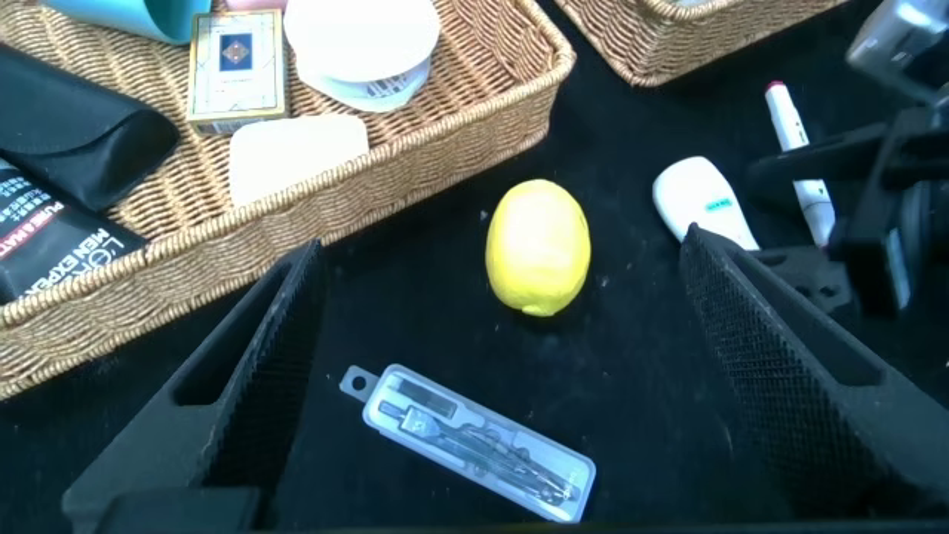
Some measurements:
If this photo were mirrored left to right, would the white marker near (786, 119) end up on the right half? No.
Calling sorted(objects, key=lambda o: o.y) on pixel coordinates with y pointing down, which is last, the lemon near (539, 232) or the white round lid near (361, 39)? The lemon.
When handing tools across in bottom-to-top image order, which of the lemon near (539, 232) or the white round lid near (361, 39) passes over first? The lemon.
If x-coordinates increased from the right edge toward the left edge, would the white round lid near (361, 39) have a higher x-coordinate than the lemon near (539, 232)? Yes.
If the white round lid near (361, 39) is dragged toward the lemon near (539, 232), which side of the white round lid near (361, 39) trails, left or right? Left.
